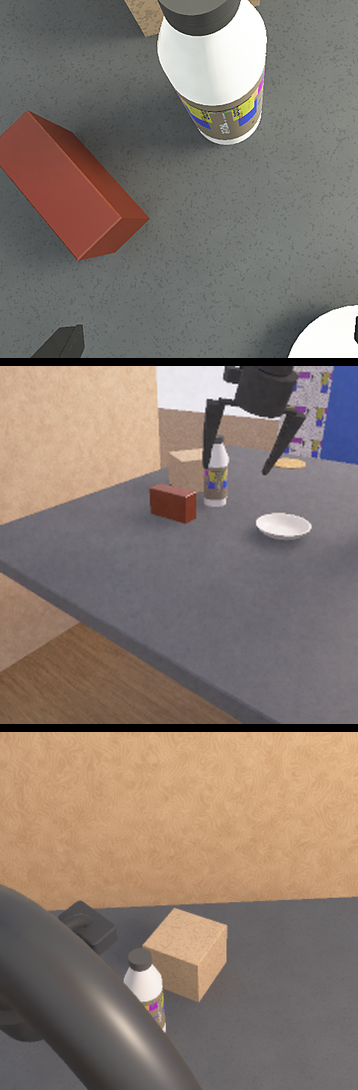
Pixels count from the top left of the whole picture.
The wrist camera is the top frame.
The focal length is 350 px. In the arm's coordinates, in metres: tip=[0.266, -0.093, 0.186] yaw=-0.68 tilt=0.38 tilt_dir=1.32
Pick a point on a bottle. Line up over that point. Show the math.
Bottle: pixel (216, 63)
Where the gripper would land: (235, 283)
Error right in the picture ≈ 0.001 m
Error up in the picture ≈ 0.107 m
Picture right, in the arm's axes = (cos(yaw), sin(yaw)) = (cos(-0.68), sin(-0.68)) = (0.778, -0.629)
Picture up, in the arm's axes = (-sin(yaw), cos(yaw)) = (0.629, 0.778)
Move = error right · picture right + error up · picture up = 0.001 · (0.778, -0.629) + 0.107 · (0.629, 0.778) = (0.068, 0.083) m
Goal = tip + move = (0.266, -0.093) + (0.068, 0.083) = (0.334, -0.010) m
Distance to move = √(0.068² + 0.083²) = 0.107 m
Lined up before moving (within 0.02 m)? 0.107 ≥ 0.02, so no
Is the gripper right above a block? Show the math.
Block: pixel (67, 186)
Where the gripper would land: (235, 283)
Error right in the picture ≈ -0.095 m
Error up in the picture ≈ 0.066 m
Picture right, in the arm's axes = (cos(yaw), sin(yaw)) = (cos(-0.68), sin(-0.68)) = (0.778, -0.629)
Picture up, in the arm's axes = (-sin(yaw), cos(yaw)) = (0.629, 0.778)
Move = error right · picture right + error up · picture up = -0.095 · (0.778, -0.629) + 0.066 · (0.629, 0.778) = (-0.032, 0.111) m
Goal = tip + move = (0.266, -0.093) + (-0.032, 0.111) = (0.234, 0.018) m
Distance to move = √((-0.032)² + 0.111²) = 0.116 m
Lined up (within 0.02 m)? 0.116 ≥ 0.02, so no
